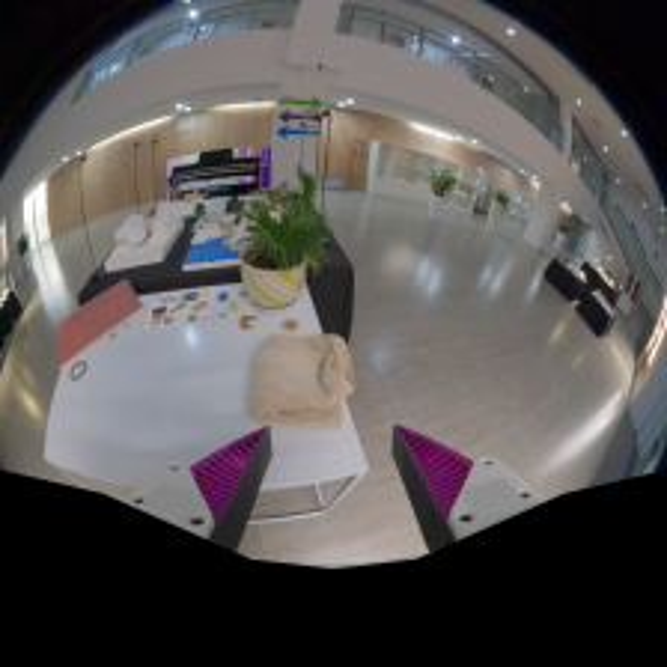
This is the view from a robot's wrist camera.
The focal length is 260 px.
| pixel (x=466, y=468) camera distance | 9 centimetres. |
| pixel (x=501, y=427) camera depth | 143 centimetres. |
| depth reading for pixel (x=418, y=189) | 546 centimetres. |
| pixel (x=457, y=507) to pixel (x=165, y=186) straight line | 608 centimetres. |
